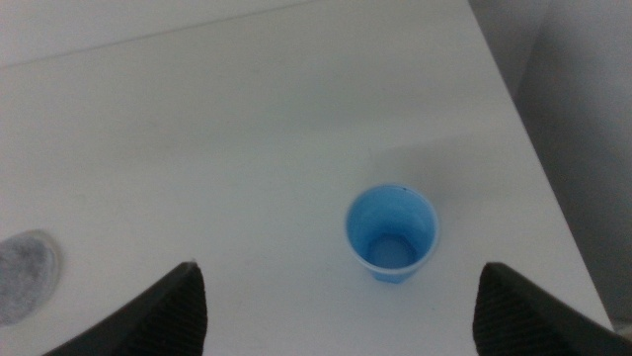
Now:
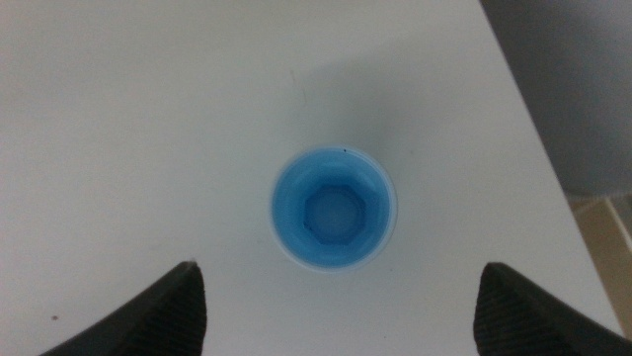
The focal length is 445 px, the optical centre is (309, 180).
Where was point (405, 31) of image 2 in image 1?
[459, 135]
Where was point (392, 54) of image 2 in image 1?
[448, 149]
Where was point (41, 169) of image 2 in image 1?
[179, 196]
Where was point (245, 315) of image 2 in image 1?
[307, 325]
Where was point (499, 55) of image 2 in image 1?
[533, 159]
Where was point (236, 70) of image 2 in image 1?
[330, 147]
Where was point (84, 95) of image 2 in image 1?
[220, 152]
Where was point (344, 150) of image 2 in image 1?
[403, 189]
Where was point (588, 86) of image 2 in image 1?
[625, 213]
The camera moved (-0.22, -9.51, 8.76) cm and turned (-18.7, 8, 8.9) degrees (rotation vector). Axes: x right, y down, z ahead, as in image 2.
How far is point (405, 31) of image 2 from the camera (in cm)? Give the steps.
In image 1: (459, 135)
Lens distortion: small
Corrected for the turn = (459, 135) rotated by (18.7, -8, -8.9) degrees = (383, -38)
Shift in y = -38 − 31 = -69 px
Pixels from centre = -38 − 180 = -218 px
Depth = (focal length × move down − pixels from centre × move ahead) / shift = (445 × (-9.51) − (-218) × 8.76) / (-69) = (-4231.95 − (-1909.68)) / (-69) = -2322.27 / (-69) = 33.7 cm
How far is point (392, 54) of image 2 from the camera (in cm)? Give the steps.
In image 1: (448, 149)
Lens distortion: small
Corrected for the turn = (448, 149) rotated by (18.7, -8, -8.9) degrees = (372, -20)
Shift in y = -20 − 54 = -74 px
Pixels from centre = -20 − 180 = -200 px
Depth = (focal length × move down − pixels from centre × move ahead) / shift = (445 × (-9.51) − (-200) × 8.76) / (-74) = (-4231.95 − (-1752)) / (-74) = -2479.95 / (-74) = 33.5 cm
